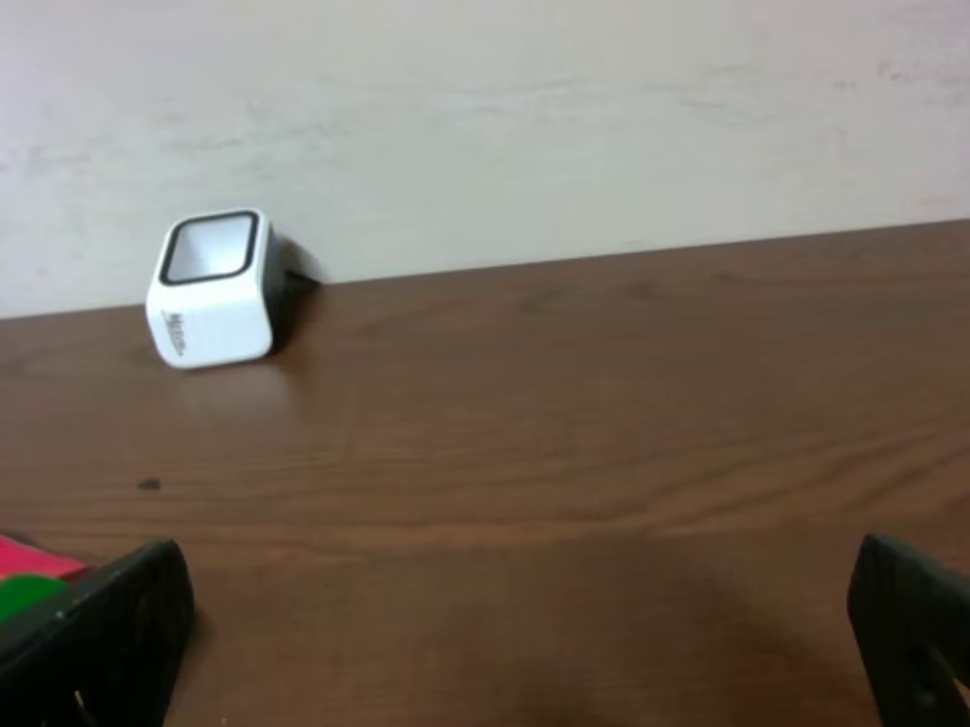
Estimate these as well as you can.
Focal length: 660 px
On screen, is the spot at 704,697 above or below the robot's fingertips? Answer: In the 2D image, the spot at 704,697 is below the robot's fingertips.
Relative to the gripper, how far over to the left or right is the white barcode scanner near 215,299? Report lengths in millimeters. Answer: 220 millimeters left or so.
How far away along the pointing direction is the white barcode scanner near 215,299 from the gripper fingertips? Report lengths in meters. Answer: 0.382 meters.
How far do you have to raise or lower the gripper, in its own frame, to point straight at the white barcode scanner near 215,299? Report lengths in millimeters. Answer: It's 87 millimeters down in the gripper's frame.
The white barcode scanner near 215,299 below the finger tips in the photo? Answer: No.
